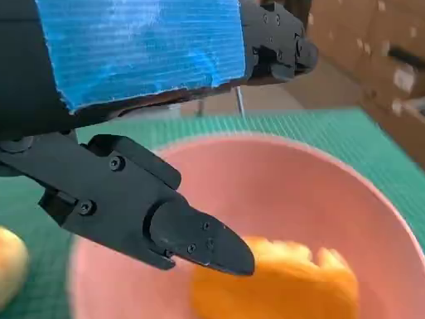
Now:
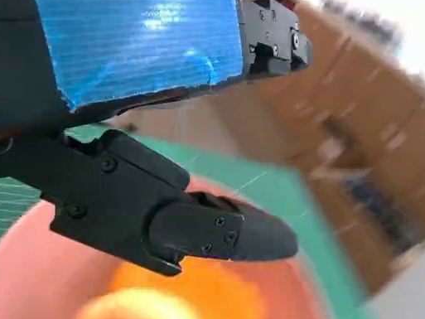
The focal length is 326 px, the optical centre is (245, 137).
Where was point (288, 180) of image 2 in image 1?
[358, 120]
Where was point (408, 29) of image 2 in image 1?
out of view
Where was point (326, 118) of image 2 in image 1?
[389, 49]
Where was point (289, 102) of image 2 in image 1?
[346, 44]
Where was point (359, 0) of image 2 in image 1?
out of view
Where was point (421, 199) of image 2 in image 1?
out of view
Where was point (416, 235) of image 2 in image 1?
out of view
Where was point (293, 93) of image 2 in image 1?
[348, 33]
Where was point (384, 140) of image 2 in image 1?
out of view
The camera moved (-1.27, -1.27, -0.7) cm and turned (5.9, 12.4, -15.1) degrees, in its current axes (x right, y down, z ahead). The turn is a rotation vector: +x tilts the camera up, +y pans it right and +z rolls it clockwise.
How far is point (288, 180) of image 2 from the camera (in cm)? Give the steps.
Same point in image 1: (358, 120)
Lens distortion: small
With the camera's turn undone = (358, 120) rotated by (-5.9, -12.4, 15.1) degrees = (281, 173)
Parallax in x = 281 - 288 = -7 px, too small to triangulate
Depth ≈ 54.1 cm
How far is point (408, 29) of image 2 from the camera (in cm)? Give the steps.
Same point in image 1: out of view, so can't triangulate
Depth ≈ 195.1 cm
